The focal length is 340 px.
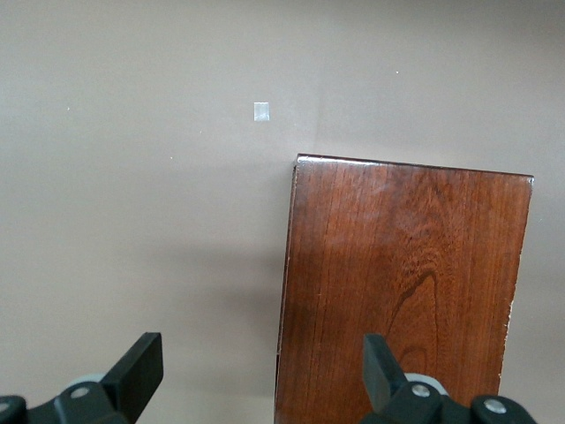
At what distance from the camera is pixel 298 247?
1.212ft

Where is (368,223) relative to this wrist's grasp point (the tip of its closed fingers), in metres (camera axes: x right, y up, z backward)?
(0.100, 0.055, -0.204)

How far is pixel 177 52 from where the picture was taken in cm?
54.0

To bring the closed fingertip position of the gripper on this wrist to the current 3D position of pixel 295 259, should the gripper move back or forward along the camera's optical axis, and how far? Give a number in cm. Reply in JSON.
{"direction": "forward", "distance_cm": 20.7}

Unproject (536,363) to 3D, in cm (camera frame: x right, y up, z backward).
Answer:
(45.4, -26.7, -61.4)

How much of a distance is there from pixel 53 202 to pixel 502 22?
79.0cm

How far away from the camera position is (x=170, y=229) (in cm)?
57.4

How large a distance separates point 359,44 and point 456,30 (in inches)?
6.22

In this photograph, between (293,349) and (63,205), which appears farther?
(63,205)

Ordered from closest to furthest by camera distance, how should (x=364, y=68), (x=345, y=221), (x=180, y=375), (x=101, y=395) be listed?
(x=101, y=395) < (x=345, y=221) < (x=364, y=68) < (x=180, y=375)

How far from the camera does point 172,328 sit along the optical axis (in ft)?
1.946

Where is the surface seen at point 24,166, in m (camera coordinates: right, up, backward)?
(-0.430, 0.081, -0.559)

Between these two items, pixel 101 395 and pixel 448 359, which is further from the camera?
pixel 448 359

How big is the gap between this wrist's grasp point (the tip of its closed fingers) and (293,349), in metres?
0.237

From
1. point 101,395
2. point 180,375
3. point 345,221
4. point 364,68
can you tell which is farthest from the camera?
point 180,375

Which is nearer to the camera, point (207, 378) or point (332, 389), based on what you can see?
point (332, 389)

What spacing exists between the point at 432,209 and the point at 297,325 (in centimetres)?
19.3

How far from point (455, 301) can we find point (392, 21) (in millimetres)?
436

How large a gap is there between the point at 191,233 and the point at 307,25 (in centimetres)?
38.6

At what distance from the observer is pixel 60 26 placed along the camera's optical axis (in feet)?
1.752

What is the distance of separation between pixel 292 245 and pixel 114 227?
358 mm

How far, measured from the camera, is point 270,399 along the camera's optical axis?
61.1cm

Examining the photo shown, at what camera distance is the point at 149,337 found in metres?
0.144

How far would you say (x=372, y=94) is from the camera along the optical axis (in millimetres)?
555

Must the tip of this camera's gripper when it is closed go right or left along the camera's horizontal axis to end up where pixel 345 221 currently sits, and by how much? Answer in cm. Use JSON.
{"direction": "right", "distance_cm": 7.5}

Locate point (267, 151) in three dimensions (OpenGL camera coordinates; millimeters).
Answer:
(-30, 105, -562)

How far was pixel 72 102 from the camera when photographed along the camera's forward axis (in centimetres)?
54.7
